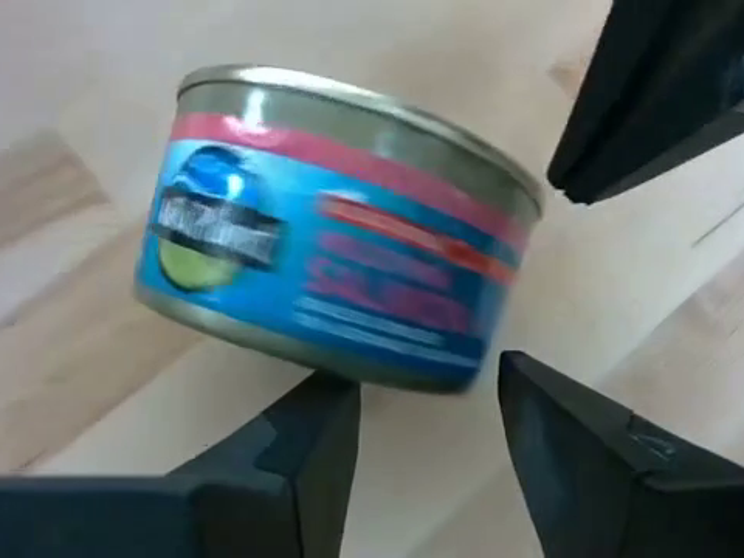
[request] Could you estimate how far the lid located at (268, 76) is from the gripper's fingertips in each direction? Please give signed x, y, z in centimeters, where the axes are x right, y up, z backward.
[reply] (-2.9, 5.2, 3.0)
